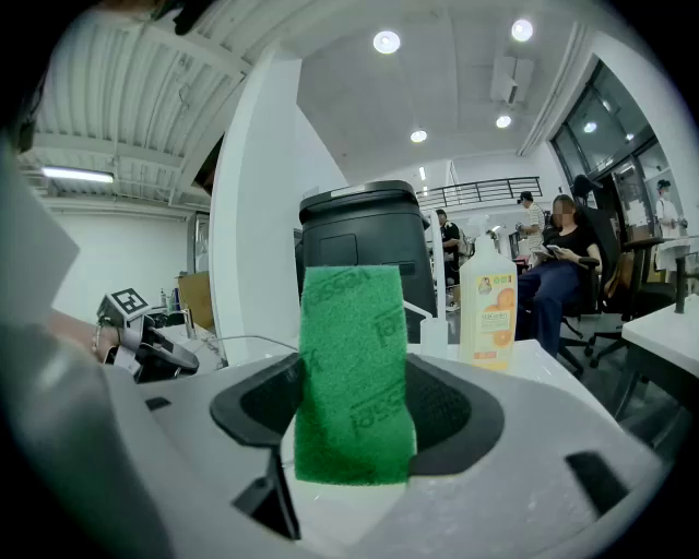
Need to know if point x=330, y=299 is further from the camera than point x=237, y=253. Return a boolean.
False

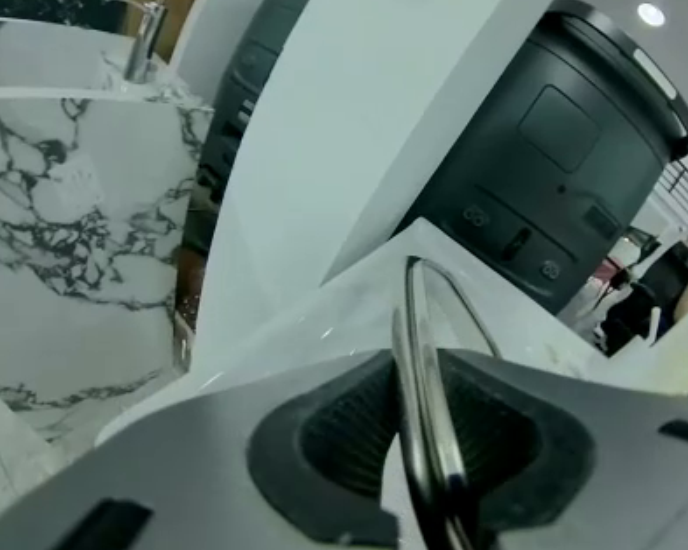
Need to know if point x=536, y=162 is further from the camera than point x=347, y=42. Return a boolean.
True

